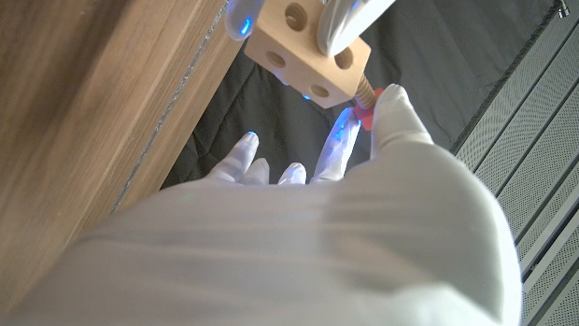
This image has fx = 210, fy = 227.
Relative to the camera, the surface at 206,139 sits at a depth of 604 millimeters.
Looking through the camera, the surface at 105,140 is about 223 millimeters away.
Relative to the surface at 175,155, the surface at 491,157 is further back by 458 millimeters.
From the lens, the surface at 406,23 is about 671 millimeters away.
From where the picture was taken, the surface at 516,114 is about 986 millimeters away.
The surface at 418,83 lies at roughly 722 millimeters from the camera.
